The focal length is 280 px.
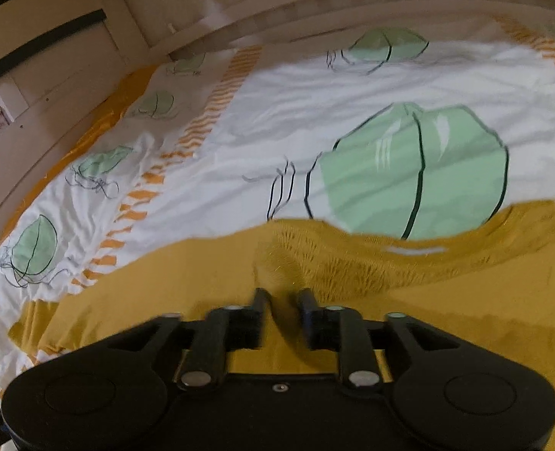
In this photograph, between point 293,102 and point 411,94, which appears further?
point 293,102

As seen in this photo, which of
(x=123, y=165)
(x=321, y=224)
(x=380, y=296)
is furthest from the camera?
(x=123, y=165)

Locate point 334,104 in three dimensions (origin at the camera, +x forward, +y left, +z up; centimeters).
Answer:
(41.0, -8.9, 18.9)

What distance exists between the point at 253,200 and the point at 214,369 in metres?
0.270

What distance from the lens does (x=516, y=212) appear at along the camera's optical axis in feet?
0.564

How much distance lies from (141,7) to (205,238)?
3.755ft

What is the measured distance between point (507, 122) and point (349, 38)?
55.3 centimetres

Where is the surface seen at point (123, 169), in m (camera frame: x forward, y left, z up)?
(0.512, 0.313, 0.114)

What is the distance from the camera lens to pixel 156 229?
0.351 m

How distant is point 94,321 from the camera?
263mm

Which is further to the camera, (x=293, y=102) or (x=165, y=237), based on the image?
(x=293, y=102)

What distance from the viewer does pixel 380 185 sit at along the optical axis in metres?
0.266

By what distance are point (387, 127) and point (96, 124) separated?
792mm

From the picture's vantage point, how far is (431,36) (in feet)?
1.636

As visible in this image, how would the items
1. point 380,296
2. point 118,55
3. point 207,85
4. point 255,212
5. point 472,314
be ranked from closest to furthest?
point 472,314
point 380,296
point 255,212
point 207,85
point 118,55

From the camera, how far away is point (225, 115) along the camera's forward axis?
0.549 metres

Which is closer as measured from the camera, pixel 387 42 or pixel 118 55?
pixel 387 42

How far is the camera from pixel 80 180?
0.486 metres

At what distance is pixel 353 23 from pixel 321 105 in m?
0.544

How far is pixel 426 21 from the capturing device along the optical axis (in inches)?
21.85

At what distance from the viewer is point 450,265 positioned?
177 millimetres

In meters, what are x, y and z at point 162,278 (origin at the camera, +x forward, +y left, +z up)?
(0.272, 0.118, -0.054)

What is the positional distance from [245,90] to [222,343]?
0.644m
